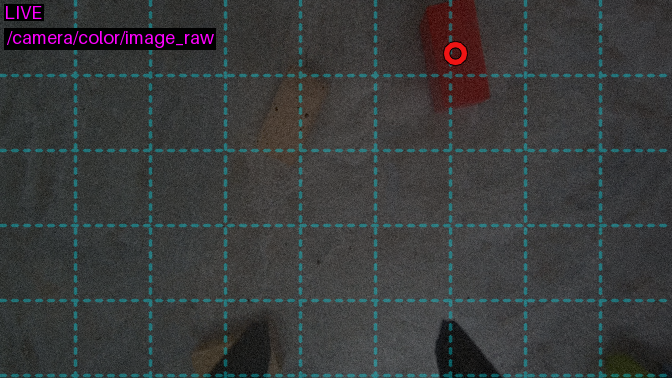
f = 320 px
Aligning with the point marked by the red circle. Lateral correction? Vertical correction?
right by 6.5 cm, then up by 5.3 cm
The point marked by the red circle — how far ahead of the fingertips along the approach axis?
13.8 cm
